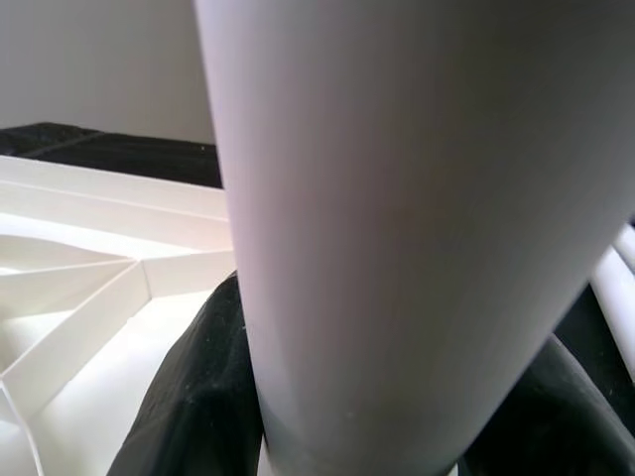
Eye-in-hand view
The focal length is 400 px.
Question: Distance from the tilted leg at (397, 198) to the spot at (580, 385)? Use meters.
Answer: 0.05 meters.

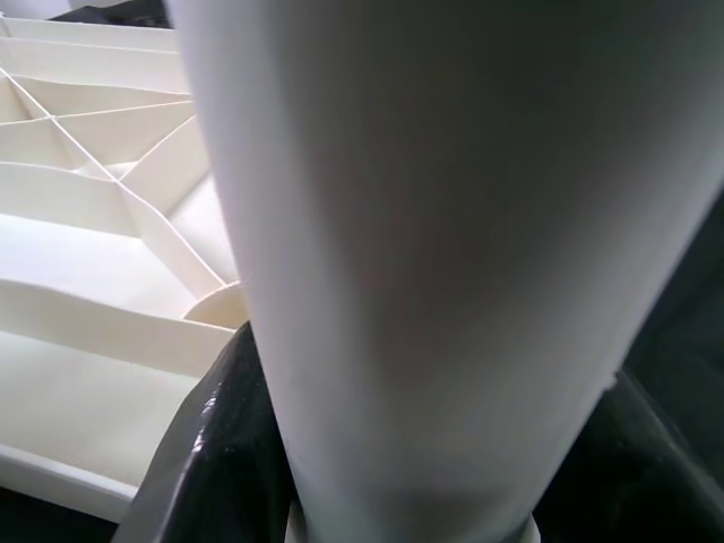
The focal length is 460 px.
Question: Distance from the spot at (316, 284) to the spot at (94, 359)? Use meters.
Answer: 0.16 meters.

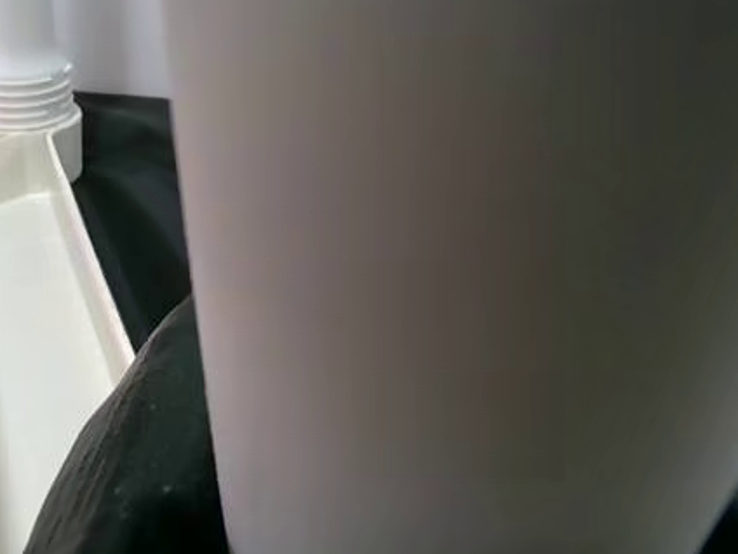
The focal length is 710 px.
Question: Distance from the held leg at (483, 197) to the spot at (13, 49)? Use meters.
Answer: 0.42 meters.

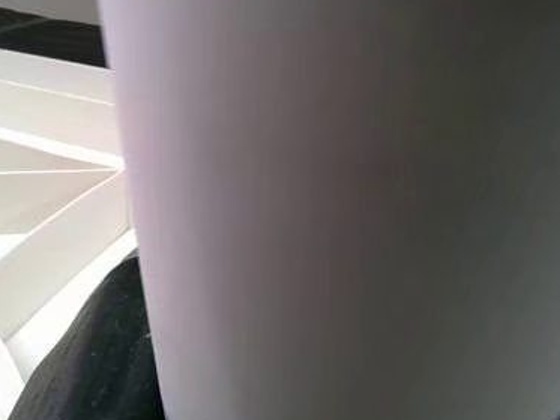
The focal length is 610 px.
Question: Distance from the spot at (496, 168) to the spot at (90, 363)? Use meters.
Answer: 0.04 meters.

